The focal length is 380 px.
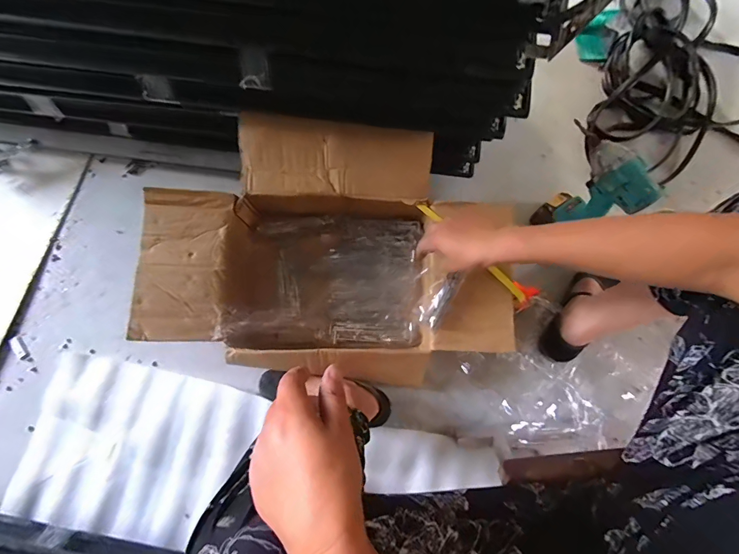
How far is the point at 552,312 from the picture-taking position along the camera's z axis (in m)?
0.739

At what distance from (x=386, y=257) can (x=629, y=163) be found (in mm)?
445

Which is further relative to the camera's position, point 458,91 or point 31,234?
point 31,234

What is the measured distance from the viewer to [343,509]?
0.227m

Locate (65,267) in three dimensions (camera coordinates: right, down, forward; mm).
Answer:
(-653, -20, 810)

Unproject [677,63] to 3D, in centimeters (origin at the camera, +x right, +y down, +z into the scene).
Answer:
(73.7, -51.0, 90.1)

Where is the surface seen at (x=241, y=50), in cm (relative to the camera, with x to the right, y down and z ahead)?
(-16.8, -29.8, 49.4)

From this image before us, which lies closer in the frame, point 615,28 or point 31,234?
point 31,234

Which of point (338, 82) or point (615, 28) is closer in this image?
point (338, 82)

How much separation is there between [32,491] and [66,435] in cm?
9.9

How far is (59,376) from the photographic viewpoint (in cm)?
75.2

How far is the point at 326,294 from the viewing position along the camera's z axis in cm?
78.7

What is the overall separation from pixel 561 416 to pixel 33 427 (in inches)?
39.74

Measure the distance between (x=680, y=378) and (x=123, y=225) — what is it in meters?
1.019

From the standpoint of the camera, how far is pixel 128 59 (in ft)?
1.800

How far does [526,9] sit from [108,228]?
34.67 inches

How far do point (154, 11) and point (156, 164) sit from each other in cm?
44.5

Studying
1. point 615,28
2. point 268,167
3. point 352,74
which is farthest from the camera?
point 615,28

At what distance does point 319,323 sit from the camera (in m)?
0.767

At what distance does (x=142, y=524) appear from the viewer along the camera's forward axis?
661 millimetres

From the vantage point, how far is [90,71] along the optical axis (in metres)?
0.580

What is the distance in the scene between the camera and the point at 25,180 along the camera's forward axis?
0.870m

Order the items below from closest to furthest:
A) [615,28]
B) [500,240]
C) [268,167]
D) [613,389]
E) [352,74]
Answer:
[500,240]
[352,74]
[268,167]
[613,389]
[615,28]
